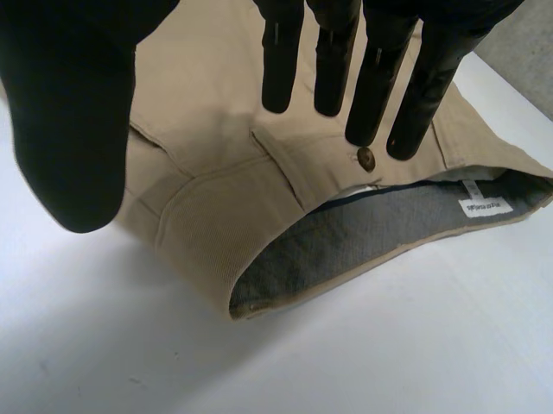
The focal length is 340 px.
**which is nearer, point x=365, y=280 or the white label at x=482, y=207**
Point x=365, y=280.

**Estimate the real-world distance between point x=468, y=315 and the white label at x=482, y=207.**
0.120 m.

**whats closer to the camera point x=468, y=315 or point x=35, y=386**
Point x=35, y=386.

**Work out how far point x=365, y=280 is from point x=137, y=379.**
0.125 m.

**How far does the camera sit from point x=261, y=270?**
0.165 m.

**What depth would a depth sensor at the camera report for point x=137, y=379?**
0.123 m.

